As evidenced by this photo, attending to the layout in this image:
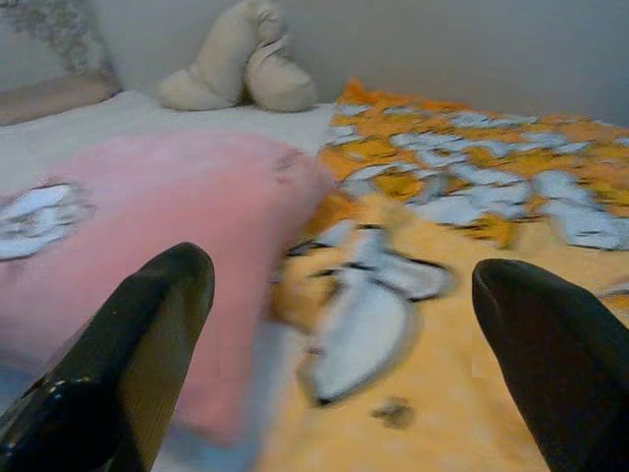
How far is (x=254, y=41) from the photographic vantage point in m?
1.14

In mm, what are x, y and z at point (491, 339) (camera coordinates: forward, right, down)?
(97, 43, 26)

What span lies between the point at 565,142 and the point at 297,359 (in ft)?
2.93

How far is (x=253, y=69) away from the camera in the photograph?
1152mm

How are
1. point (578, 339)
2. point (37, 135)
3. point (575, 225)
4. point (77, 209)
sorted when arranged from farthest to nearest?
1. point (37, 135)
2. point (575, 225)
3. point (77, 209)
4. point (578, 339)

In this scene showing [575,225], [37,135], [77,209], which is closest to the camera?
[77,209]

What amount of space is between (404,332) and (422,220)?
0.14 meters

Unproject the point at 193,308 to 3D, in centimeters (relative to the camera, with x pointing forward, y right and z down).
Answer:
(8.9, -2.7, 1.7)

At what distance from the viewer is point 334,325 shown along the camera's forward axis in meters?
0.31

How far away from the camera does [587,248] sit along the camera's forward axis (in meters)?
0.47

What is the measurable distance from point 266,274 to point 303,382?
0.09 metres

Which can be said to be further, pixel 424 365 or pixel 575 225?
pixel 575 225

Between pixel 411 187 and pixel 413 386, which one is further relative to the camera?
pixel 411 187

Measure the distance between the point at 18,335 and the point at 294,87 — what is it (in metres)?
1.01

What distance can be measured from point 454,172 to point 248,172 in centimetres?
44.6

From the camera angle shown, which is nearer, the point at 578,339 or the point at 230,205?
the point at 578,339

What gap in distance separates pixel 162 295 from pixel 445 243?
33.3 cm

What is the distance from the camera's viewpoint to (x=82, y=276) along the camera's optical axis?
0.853 feet

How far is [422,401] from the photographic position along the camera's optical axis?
263 millimetres

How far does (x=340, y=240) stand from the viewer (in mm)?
456

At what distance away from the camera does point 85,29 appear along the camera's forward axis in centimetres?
123.5

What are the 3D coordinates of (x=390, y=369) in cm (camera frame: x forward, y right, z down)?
(28.1, 5.3, 9.6)

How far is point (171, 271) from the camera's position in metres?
0.08
